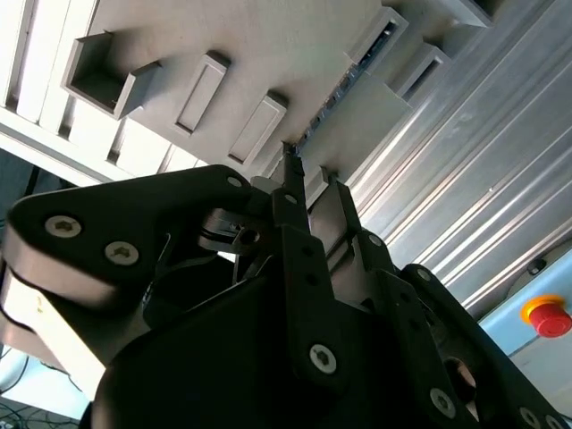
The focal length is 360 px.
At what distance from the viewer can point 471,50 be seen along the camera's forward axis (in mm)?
234

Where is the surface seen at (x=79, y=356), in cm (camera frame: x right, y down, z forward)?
(-3.9, 2.7, 6.6)

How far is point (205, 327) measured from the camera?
6.9 centimetres

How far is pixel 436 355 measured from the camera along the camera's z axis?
0.08 m

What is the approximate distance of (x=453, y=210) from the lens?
11.83 inches

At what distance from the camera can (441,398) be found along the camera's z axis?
2.78 inches

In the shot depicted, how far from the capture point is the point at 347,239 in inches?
5.34

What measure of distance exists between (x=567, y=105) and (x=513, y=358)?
0.24 meters

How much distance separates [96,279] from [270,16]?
0.21 m

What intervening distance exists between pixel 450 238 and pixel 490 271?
60 mm

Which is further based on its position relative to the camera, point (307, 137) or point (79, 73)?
point (307, 137)

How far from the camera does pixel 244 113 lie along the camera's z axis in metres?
0.26

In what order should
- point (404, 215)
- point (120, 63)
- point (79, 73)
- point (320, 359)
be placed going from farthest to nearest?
point (404, 215) > point (120, 63) > point (79, 73) > point (320, 359)

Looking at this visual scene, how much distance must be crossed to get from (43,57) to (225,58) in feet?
0.43

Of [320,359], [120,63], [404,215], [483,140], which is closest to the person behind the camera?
[320,359]

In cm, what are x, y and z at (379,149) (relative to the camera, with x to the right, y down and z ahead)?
(7.3, -4.8, 27.4)

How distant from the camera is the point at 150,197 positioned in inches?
3.57

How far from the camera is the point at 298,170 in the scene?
0.493 feet

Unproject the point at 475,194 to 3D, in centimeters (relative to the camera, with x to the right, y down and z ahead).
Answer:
(15.9, -1.4, 29.2)

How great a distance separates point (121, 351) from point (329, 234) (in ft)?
0.32

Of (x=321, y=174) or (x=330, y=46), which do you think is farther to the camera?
(x=321, y=174)

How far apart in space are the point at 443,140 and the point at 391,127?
0.04 metres
